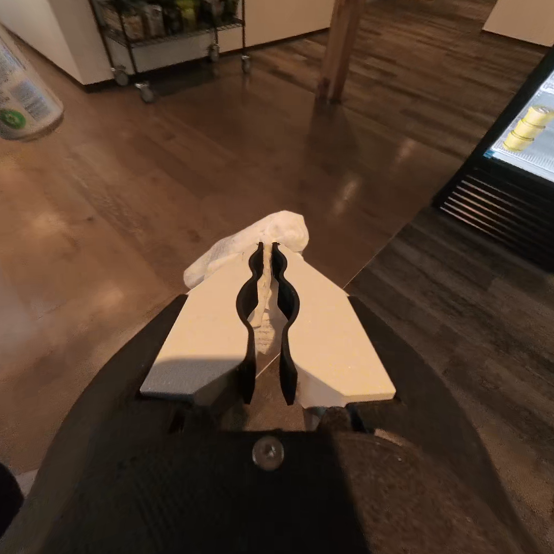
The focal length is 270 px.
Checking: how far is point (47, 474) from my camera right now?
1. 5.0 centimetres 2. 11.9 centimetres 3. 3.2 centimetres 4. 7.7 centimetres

1. 5.0 centimetres

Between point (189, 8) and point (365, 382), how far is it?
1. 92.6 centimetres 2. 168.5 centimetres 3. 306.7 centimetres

3. 306.7 centimetres

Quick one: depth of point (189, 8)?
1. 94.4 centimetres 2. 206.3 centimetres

2. 206.3 centimetres

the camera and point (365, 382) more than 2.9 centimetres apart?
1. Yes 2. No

1. Yes

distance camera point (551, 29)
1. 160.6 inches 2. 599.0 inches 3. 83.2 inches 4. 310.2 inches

1. 160.6 inches

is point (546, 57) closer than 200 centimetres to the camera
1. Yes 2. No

1. Yes

